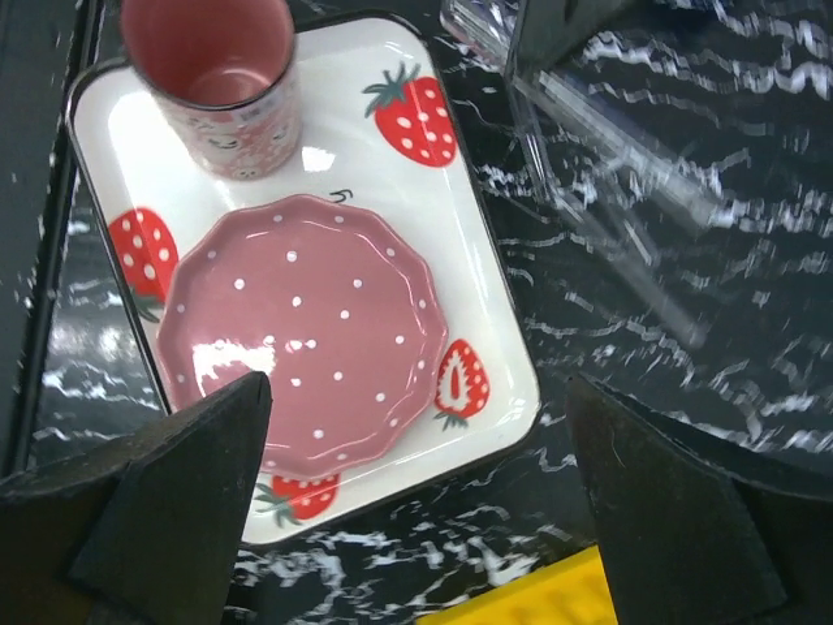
How much more forward travel do the fingers need to be level with the yellow holed plastic rack @ (565,593)?
[1] 2 cm
[2] 1 cm
[3] 4 cm
[4] 8 cm
[2]
Distance of the strawberry-print tray @ (380,149) from the gripper fingertips?
[1] 17 cm
[2] 29 cm
[3] 10 cm
[4] 6 cm
[2]
In this wrist-cam shot, is the yellow holed plastic rack @ (565,593) on the left or the right side of the fingers?
[1] right
[2] left
[1]
